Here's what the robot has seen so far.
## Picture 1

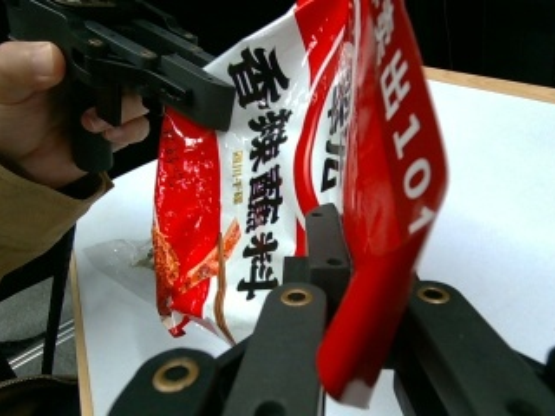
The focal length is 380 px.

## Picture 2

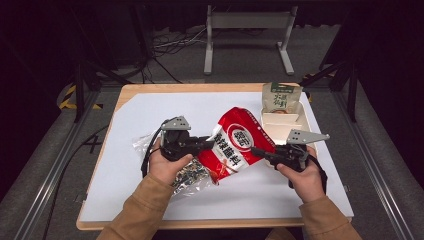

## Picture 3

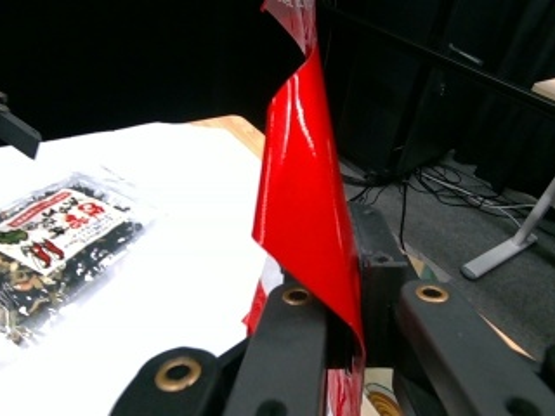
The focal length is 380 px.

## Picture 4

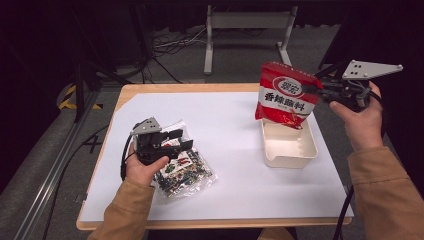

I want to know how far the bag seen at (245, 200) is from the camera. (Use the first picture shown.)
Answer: Maybe 17.3 cm.
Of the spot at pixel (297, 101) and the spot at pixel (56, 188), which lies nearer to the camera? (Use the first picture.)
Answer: The closer one is the spot at pixel (297, 101).
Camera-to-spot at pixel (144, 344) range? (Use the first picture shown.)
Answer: Depth: 28.6 cm.
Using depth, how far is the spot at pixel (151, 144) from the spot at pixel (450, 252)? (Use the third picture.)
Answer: Close to 133.1 cm.
